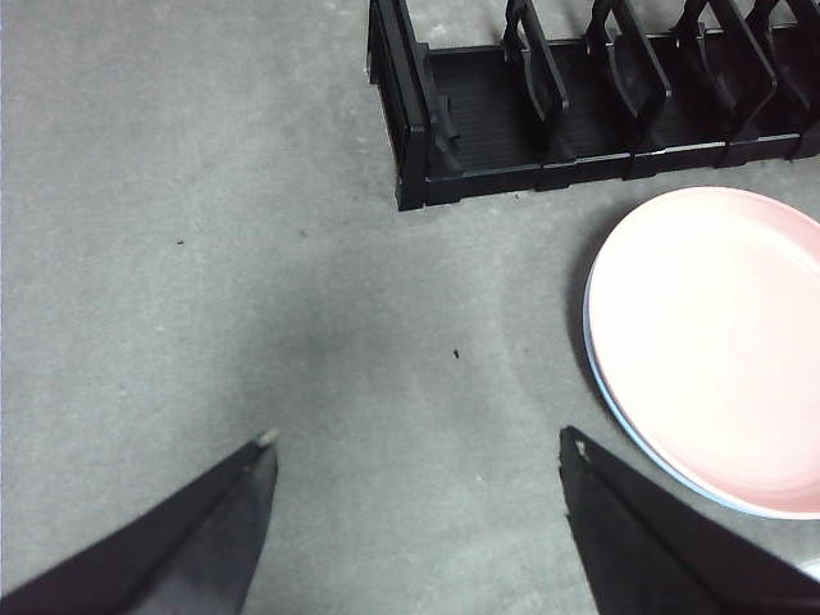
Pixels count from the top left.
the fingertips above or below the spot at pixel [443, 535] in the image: Above
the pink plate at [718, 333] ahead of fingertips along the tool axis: 9.0 inches
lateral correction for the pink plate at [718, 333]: Right
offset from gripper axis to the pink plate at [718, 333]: Right 7.2 inches / down 2.8 inches
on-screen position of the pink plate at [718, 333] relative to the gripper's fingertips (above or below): Above
